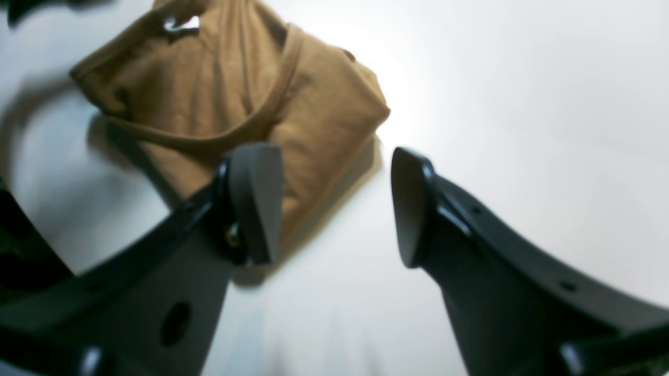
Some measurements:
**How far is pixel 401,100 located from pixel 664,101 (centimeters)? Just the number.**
22.5

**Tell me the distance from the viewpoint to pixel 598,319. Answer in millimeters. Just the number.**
43

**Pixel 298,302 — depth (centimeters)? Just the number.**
19.7

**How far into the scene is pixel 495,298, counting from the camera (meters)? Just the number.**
0.062

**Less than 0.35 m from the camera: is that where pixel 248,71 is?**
yep

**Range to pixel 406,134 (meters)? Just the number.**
0.230

